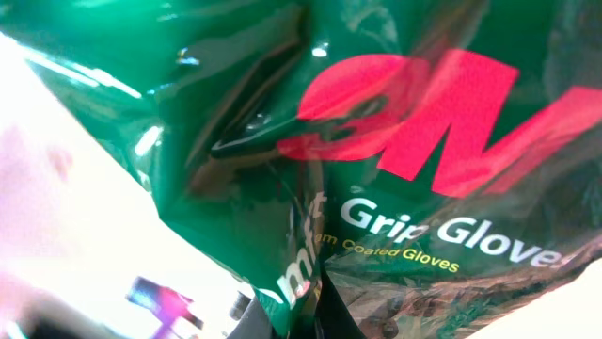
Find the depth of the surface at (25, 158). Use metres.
It's 0.167 metres away.
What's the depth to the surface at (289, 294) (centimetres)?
Roughly 6.6 centimetres.
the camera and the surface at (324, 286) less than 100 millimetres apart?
yes
